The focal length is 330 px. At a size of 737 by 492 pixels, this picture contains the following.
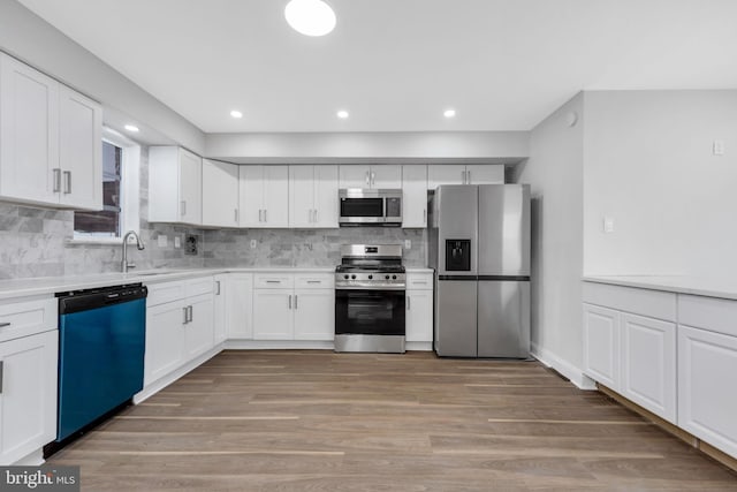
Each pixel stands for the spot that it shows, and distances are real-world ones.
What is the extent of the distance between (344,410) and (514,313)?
6.84 feet

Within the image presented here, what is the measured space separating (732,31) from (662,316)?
70.2 inches

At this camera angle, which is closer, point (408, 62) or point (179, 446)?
point (179, 446)

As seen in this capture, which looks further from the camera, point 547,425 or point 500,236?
point 500,236

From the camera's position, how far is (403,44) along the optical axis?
2125 mm

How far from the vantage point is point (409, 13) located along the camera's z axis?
1.85 metres

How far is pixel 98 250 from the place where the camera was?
109 inches

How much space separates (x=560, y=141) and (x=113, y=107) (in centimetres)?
376

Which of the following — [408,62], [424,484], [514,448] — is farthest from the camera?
[408,62]

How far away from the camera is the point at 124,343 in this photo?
2219 millimetres

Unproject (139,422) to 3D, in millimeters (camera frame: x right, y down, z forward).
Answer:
(-1520, 1171, 2180)

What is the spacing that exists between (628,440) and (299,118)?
3614 millimetres

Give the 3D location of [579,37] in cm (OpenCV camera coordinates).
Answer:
(132, -130, 204)

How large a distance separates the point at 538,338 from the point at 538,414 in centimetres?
135

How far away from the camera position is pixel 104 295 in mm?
2055

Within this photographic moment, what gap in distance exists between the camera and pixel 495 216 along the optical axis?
346 cm

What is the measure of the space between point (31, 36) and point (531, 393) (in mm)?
4050

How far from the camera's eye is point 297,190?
13.2 feet

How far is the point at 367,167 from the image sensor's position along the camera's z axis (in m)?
4.00

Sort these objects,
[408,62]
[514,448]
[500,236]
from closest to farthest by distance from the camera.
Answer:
1. [514,448]
2. [408,62]
3. [500,236]

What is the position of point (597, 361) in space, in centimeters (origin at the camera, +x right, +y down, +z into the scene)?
(179, 90, 257)

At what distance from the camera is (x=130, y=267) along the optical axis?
3.06 meters

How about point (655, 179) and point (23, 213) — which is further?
point (655, 179)
